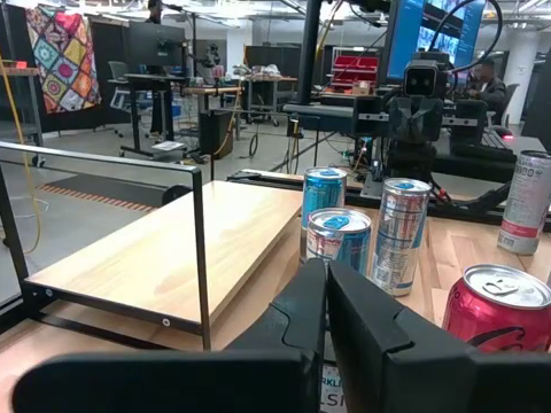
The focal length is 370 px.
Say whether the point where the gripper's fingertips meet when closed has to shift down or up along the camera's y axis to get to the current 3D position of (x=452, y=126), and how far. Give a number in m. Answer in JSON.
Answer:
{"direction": "up", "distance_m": 0.136}

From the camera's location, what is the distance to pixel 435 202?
72.8cm

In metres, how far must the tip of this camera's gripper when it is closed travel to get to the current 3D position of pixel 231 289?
0.27

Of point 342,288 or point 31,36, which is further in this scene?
point 31,36

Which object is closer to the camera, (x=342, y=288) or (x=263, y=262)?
(x=342, y=288)

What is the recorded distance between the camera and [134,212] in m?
2.90

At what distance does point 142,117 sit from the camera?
5084 millimetres

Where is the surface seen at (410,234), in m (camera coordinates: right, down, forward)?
(0.148, 0.031, 0.399)

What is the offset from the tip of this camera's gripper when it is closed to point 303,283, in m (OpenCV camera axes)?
(-0.009, -0.002, -0.023)

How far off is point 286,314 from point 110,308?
32.0cm

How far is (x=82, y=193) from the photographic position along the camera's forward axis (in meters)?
3.27

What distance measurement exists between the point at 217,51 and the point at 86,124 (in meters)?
2.31

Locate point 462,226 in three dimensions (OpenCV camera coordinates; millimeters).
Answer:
(341, 37, 662)

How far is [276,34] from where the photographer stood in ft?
16.74

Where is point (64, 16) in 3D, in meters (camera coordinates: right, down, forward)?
(-2.873, -2.596, 5.189)

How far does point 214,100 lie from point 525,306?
5.39 meters

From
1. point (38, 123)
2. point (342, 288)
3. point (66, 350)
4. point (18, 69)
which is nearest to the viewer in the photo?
point (342, 288)

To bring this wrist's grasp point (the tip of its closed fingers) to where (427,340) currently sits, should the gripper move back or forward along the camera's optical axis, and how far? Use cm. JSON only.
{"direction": "back", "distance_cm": 4.9}

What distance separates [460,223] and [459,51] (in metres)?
0.89

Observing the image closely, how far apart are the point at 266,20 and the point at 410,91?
5.11 meters

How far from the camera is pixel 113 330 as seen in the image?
369 mm

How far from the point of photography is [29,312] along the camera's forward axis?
0.38 meters

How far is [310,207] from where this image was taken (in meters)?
0.45

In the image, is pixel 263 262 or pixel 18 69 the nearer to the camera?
pixel 263 262

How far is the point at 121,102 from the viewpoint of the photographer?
17.605ft

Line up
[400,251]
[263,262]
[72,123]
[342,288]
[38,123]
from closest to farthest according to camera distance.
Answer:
[342,288], [400,251], [263,262], [38,123], [72,123]

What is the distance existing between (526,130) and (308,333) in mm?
5973
